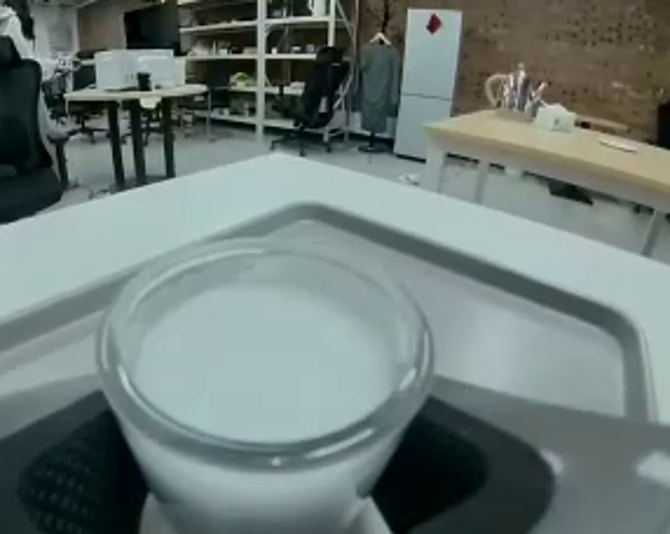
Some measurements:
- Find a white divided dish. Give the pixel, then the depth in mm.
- I can't answer that: there isn't a white divided dish in the photo.
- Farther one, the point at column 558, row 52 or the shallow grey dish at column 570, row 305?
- the point at column 558, row 52
